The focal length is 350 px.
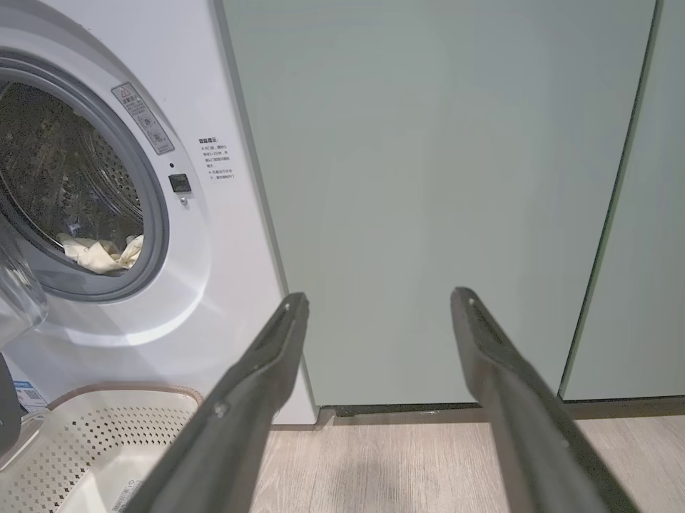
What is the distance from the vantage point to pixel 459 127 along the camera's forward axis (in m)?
0.357

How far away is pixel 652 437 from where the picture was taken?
0.551 m

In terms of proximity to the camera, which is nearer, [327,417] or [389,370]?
[389,370]

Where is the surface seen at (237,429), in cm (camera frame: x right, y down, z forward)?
(-1.9, 3.2, 6.5)

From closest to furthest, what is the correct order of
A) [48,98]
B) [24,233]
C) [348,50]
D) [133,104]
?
[348,50], [133,104], [48,98], [24,233]

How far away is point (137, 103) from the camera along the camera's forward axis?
0.397 metres

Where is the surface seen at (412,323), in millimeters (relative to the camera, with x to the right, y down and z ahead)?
(99, 99, 495)

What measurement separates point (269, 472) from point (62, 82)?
62.7 centimetres

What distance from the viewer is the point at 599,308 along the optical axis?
457 mm

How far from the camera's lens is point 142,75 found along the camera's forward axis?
1.195ft

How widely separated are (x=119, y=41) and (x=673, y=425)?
102.2 centimetres

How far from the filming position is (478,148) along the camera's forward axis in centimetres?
36.6

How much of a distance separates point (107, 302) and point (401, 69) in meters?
0.541

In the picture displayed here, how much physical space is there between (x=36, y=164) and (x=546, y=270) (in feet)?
2.454

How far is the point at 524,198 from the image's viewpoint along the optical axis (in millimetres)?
389

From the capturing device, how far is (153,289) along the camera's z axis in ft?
1.751

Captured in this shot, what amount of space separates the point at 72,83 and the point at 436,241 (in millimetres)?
452

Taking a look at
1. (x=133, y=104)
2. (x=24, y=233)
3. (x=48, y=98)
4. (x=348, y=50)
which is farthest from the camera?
(x=24, y=233)

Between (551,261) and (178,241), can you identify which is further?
(178,241)

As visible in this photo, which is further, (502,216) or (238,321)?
(238,321)

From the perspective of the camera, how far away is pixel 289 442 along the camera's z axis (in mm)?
642

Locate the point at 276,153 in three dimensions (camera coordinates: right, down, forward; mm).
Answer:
(-74, -114, 391)
